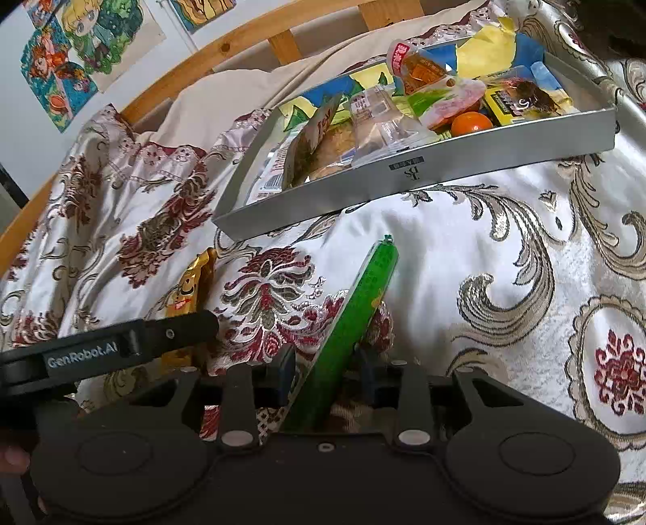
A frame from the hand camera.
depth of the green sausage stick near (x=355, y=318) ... 5 in
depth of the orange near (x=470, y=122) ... 7 in
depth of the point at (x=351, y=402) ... 5 in
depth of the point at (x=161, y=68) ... 20 in
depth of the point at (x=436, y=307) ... 6 in
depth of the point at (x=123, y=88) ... 21 in
